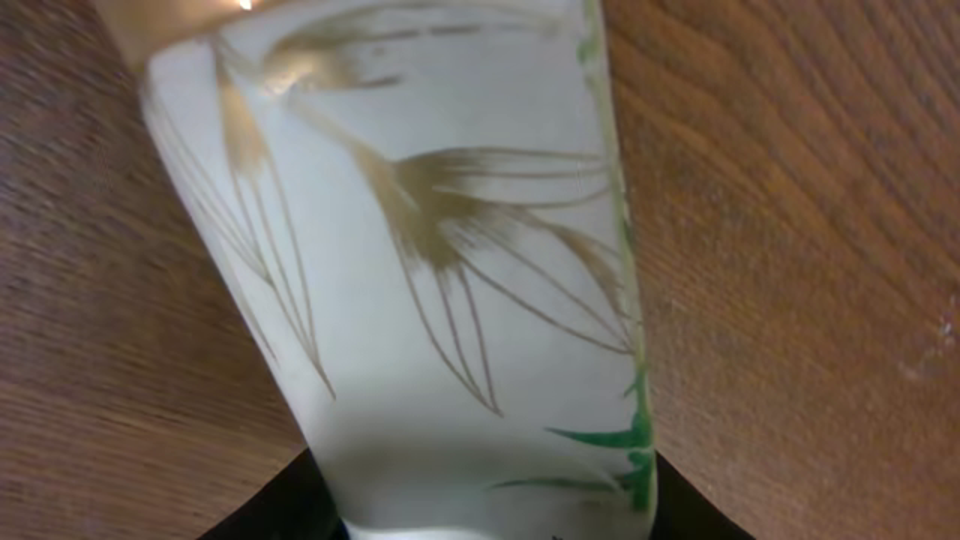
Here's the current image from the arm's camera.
The separation between the fingertips and the tan cap seen at column 147, row 23 measures 3.5 inches.
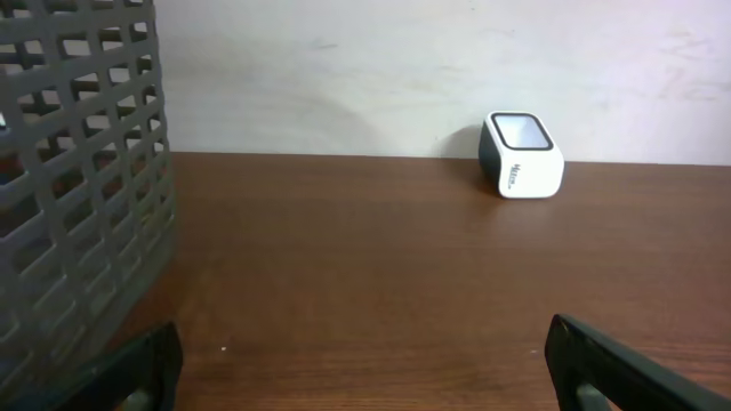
The separation between the fingertips and the dark grey perforated basket seen at column 87, row 204 measures 9.1 inches.
